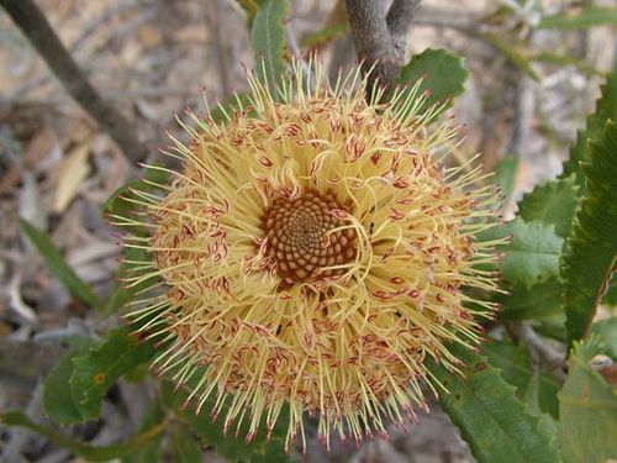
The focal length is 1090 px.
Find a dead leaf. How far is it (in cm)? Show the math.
Pixel: (70, 175)
Edge pixels: (56, 211), (88, 140)
Size in pixels = sqrt((88 - 56)^2 + (211 - 140)^2) = 78 px
Physical size: about 3.4 cm
Distance from the camera = focal length * physical size / size in pixels = 1090 * 3.4 / 78 = 47.5 cm
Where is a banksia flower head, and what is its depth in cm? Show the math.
Pixel: (315, 258)
Edge pixels: (226, 429), (418, 84)
Size in pixels = sqrt((418 - 226)^2 + (429 - 84)^2) = 395 px
Physical size: about 9.6 cm
Distance from the camera = focal length * physical size / size in pixels = 1090 * 9.6 / 395 = 26.5 cm
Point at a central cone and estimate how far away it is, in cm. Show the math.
Pixel: (309, 236)
Edge pixels: (264, 215), (352, 258)
Size in pixels = sqrt((352 - 264)^2 + (258 - 215)^2) = 98 px
Physical size: about 2.4 cm
Distance from the camera = focal length * physical size / size in pixels = 1090 * 2.4 / 98 = 26.7 cm
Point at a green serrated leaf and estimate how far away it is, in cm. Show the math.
Pixel: (105, 368)
Edge pixels: (75, 400), (135, 337)
Size in pixels = sqrt((135 - 75)^2 + (400 - 337)^2) = 87 px
Physical size: about 2.2 cm
Distance from the camera = focal length * physical size / size in pixels = 1090 * 2.2 / 87 = 27.6 cm
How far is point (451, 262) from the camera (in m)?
0.259
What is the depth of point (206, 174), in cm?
26.8
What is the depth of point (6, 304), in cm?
42.4
